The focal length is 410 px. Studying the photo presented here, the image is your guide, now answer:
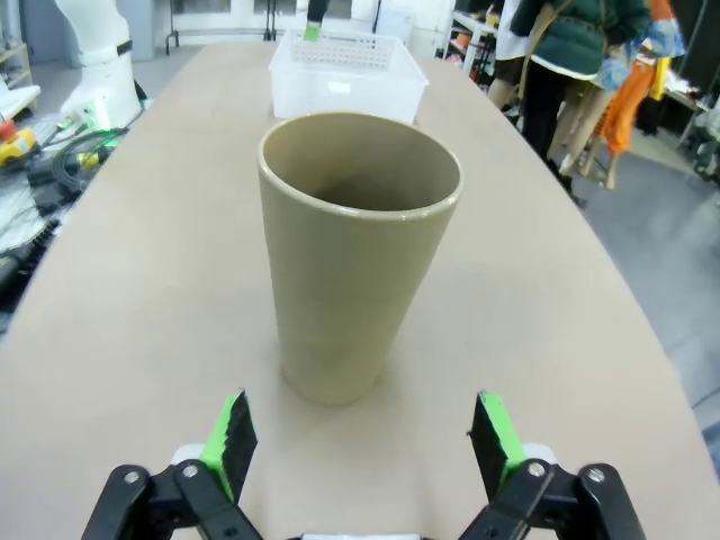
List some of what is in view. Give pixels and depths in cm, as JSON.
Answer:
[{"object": "taupe tapered tumbler", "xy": [357, 259], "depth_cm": 14.9}, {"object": "beige desk", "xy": [147, 259], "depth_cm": 31.4}]

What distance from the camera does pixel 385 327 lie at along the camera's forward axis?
0.196 metres

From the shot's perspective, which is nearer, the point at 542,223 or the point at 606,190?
the point at 542,223

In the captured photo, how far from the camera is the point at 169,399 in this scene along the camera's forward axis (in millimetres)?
236

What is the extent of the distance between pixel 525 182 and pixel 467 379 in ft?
1.061

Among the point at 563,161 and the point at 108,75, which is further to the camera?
the point at 563,161

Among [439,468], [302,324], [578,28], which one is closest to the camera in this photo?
[302,324]

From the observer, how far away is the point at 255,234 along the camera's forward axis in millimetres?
353

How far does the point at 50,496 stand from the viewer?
171 mm

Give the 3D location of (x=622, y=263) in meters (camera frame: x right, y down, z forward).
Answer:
(1.429, -0.109, 1.920)

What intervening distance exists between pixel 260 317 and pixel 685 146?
579.4 cm

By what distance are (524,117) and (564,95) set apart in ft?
0.772

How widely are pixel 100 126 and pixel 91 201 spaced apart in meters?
0.451

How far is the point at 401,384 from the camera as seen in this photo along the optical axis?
0.270 meters

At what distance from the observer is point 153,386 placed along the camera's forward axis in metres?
0.240

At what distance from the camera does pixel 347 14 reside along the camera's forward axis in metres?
3.024

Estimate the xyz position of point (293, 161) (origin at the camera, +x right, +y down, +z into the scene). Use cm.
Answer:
(-3.3, -5.8, 18.6)

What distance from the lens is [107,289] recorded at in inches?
11.26
